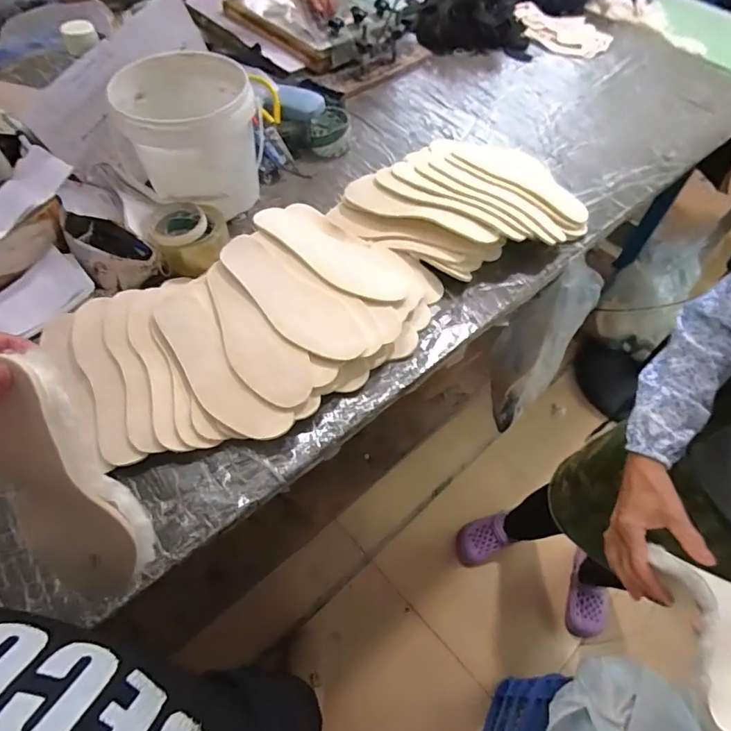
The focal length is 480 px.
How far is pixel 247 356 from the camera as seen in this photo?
26.36 inches

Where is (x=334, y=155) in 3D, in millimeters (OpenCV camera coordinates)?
(-62, -431, 1003)

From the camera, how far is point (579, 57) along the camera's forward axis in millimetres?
1214

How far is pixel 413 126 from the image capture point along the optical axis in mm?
1069

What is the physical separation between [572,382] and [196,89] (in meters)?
1.41

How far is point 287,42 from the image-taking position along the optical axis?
3.878ft

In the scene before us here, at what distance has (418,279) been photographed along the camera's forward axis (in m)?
0.78

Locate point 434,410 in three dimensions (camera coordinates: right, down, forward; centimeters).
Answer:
(19.7, 13.0, 137.2)

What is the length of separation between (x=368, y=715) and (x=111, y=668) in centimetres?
107.1

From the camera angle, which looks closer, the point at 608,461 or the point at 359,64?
the point at 608,461

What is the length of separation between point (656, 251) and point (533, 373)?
913 mm

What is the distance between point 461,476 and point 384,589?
400mm

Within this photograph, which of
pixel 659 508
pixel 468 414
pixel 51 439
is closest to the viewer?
pixel 51 439

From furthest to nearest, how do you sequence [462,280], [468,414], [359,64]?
[468,414]
[359,64]
[462,280]

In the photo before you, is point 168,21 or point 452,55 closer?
point 168,21

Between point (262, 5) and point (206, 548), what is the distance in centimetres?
140.6

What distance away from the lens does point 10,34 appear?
1.46m

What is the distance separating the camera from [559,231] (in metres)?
0.82

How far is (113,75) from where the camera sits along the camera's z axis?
0.76 m

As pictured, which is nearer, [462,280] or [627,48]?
[462,280]

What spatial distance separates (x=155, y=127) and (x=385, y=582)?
114.0 centimetres

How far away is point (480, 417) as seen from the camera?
56.32 inches

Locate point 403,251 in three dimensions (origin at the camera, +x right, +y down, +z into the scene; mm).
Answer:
(64, -189, 807)
